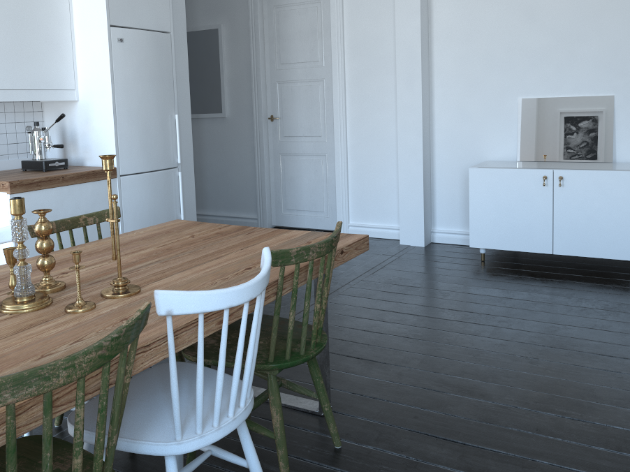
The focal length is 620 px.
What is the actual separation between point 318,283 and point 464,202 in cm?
351

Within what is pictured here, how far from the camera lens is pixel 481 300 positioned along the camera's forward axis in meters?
3.89

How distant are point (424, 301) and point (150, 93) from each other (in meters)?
2.34

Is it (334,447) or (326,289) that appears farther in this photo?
(334,447)

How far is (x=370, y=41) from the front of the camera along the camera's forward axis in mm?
5374

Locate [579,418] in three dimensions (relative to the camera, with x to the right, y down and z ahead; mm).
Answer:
(1022, 700, 2477)

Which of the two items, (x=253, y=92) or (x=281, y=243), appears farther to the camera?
(x=253, y=92)

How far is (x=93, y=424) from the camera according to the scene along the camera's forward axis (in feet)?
5.44

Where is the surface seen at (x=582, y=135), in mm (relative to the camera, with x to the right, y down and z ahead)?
(2056, -767, 4670)

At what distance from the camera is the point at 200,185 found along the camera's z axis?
6660mm

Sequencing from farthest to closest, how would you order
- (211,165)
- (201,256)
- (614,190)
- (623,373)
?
(211,165) > (614,190) > (623,373) > (201,256)

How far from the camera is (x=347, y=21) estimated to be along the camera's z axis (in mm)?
5443

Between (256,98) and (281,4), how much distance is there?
37.3 inches

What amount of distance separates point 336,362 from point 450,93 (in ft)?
9.64

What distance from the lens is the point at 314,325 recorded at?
207 centimetres

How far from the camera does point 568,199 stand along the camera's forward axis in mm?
4329

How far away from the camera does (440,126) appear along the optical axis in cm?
523

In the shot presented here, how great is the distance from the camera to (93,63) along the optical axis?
400 cm

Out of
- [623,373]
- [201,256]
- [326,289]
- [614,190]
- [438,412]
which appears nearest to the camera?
[326,289]

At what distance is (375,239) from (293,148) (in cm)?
123

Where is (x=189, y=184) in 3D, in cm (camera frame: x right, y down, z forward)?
(-99, -40, 483)

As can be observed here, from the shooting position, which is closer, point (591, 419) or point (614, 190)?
point (591, 419)

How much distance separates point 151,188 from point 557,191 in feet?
9.43
